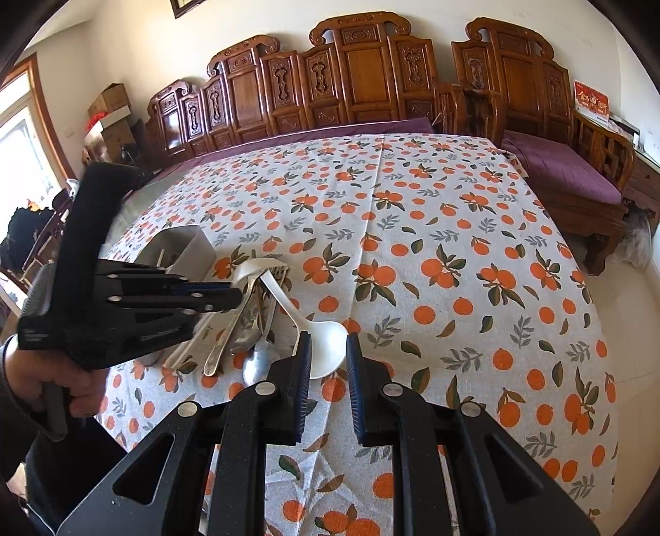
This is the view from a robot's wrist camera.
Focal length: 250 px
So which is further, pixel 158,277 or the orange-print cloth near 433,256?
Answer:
Farther: the orange-print cloth near 433,256
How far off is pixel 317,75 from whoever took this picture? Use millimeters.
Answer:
That's 1012 millimeters.
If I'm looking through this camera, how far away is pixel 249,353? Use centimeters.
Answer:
Somewhere near 23.6 centimeters.
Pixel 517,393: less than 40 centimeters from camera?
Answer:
yes
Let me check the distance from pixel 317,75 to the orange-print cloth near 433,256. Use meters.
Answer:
Around 1.281 meters, point to point.
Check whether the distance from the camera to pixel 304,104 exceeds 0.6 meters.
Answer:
yes
